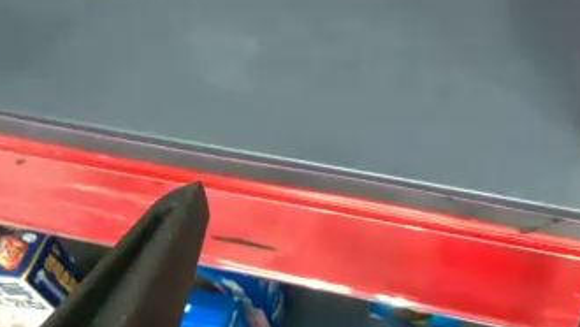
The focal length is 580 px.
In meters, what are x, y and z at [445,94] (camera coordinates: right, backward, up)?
(0.060, -0.220, 0.027)

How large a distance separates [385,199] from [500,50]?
86 millimetres

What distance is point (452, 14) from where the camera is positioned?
0.247 m

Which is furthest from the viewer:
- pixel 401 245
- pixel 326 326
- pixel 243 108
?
pixel 326 326

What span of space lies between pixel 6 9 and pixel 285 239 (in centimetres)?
18.3

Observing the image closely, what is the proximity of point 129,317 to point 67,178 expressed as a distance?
0.536ft

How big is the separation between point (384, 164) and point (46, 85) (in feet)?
0.477

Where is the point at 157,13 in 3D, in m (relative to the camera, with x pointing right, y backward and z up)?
(-0.058, -0.281, 0.067)

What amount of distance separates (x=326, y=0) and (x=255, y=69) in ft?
0.165

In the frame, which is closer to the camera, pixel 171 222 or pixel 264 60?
pixel 171 222

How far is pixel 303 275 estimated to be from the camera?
21.8 cm

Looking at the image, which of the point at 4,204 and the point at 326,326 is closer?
the point at 4,204

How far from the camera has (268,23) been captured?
10.35 inches

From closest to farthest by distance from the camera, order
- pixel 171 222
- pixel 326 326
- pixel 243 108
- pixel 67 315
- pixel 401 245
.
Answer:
pixel 67 315, pixel 171 222, pixel 401 245, pixel 243 108, pixel 326 326

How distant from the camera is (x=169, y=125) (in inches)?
9.20

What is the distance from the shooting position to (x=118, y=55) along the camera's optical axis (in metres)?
0.265

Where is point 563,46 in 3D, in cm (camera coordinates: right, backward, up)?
(11.1, -22.5, 4.8)

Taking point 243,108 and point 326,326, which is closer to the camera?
point 243,108

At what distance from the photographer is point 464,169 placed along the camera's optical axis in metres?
0.196

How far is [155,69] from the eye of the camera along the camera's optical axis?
25.6 centimetres

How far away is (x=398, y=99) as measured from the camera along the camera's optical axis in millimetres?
222

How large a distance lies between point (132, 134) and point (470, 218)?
0.427 ft

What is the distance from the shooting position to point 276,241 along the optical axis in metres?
0.215
